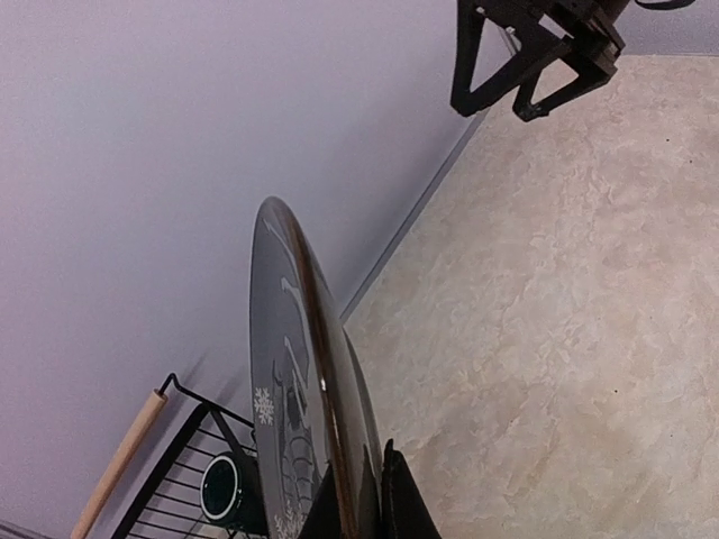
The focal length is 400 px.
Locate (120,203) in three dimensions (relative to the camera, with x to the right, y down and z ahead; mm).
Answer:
(-261, -73, 375)

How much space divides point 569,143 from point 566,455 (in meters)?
0.388

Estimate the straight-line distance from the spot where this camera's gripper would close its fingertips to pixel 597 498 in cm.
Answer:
26.3

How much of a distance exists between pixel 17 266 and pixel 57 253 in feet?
0.172

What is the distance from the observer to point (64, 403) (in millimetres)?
367

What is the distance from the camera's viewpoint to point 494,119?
0.594 metres

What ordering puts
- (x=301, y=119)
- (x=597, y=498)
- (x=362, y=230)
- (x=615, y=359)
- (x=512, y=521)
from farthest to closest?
(x=362, y=230), (x=301, y=119), (x=615, y=359), (x=512, y=521), (x=597, y=498)

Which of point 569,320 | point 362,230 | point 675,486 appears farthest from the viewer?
point 362,230

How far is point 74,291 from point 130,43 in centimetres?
28.1

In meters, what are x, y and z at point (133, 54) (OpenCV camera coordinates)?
(-0.249, -0.237, 0.341)

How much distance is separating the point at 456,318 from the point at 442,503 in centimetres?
20.0

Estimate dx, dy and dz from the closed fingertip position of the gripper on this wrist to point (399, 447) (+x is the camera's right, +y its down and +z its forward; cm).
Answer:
(3.8, 13.1, 28.6)

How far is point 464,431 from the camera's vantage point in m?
0.347

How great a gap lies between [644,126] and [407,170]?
35.4 centimetres

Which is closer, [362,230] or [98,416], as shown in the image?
[98,416]

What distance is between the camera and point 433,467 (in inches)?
13.52

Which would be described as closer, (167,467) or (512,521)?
(512,521)

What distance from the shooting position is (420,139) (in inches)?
23.45

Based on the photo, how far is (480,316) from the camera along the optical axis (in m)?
0.413

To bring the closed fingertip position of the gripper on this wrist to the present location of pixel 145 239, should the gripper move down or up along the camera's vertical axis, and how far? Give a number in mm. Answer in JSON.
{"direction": "up", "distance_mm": 85}

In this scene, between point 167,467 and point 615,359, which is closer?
point 615,359

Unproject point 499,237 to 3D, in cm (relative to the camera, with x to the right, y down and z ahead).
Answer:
(16.6, -3.9, 45.6)

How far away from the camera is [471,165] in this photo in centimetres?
56.6

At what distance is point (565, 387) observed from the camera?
0.308m

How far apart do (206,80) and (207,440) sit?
464 millimetres

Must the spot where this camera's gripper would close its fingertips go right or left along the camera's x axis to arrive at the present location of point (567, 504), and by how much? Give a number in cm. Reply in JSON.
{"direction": "right", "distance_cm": 16.3}

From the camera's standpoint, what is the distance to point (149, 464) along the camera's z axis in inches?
17.52
